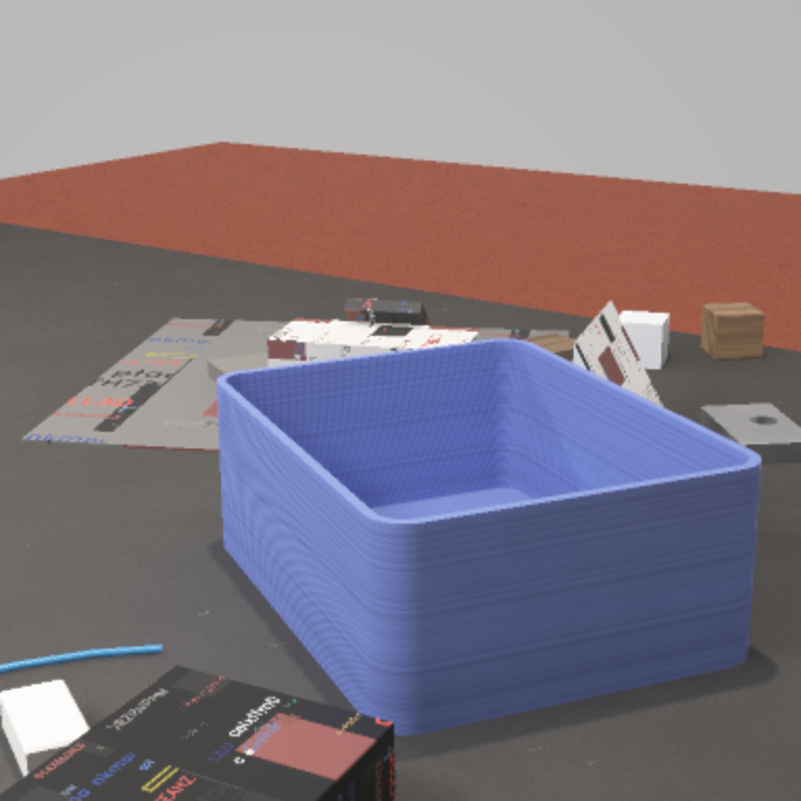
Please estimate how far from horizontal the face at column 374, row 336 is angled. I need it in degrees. 1
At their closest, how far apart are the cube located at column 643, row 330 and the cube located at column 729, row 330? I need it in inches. 1.1
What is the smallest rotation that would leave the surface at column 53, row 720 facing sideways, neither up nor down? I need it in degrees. 90
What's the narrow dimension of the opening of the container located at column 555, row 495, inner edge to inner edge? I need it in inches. 6.1
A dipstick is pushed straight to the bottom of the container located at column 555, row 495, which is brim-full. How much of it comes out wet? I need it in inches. 3.1
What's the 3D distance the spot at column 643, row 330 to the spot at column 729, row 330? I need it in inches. 2.4
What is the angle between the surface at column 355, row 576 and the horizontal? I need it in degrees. 90
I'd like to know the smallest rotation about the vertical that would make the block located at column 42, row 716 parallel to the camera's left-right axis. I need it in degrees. 64
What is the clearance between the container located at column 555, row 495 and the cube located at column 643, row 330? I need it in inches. 9.9
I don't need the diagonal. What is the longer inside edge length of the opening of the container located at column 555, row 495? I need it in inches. 7.9
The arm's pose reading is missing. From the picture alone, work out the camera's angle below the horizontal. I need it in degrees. 17
